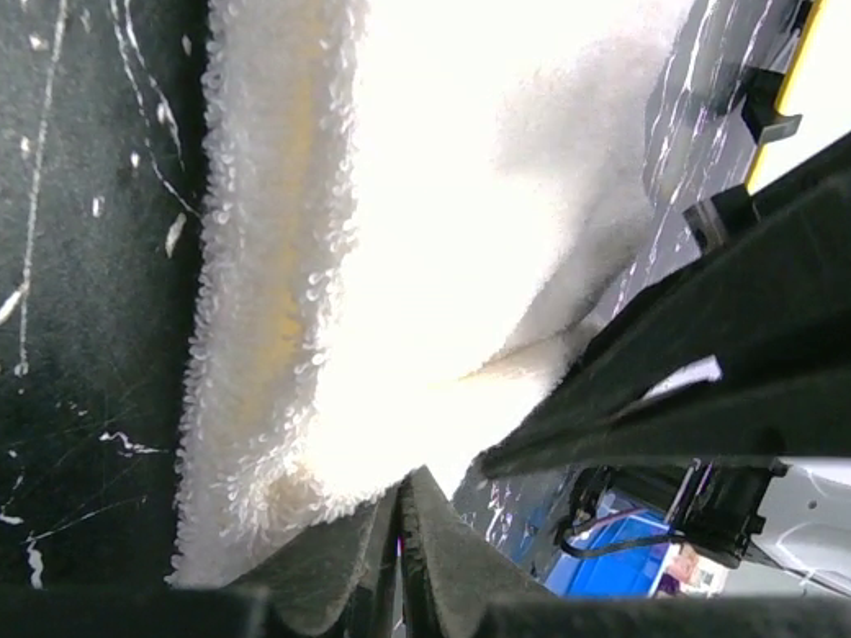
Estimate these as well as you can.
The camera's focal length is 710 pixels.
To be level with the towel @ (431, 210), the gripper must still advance 0.3 in.
